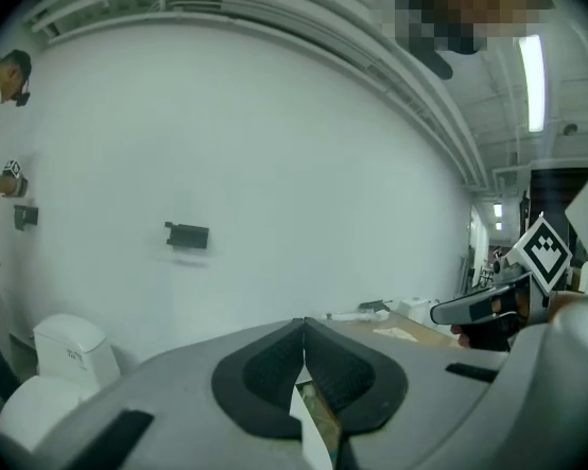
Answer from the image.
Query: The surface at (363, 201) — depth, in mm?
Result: It's 1026 mm away.
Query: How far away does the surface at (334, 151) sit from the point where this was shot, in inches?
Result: Depth: 36.2 in.
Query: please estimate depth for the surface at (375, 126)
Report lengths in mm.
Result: Looks like 1067 mm.
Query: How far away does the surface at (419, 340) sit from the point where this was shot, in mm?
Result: Maybe 653 mm.
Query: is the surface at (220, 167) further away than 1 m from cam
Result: No.
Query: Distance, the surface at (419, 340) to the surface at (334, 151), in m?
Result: That's roughly 1.233 m.
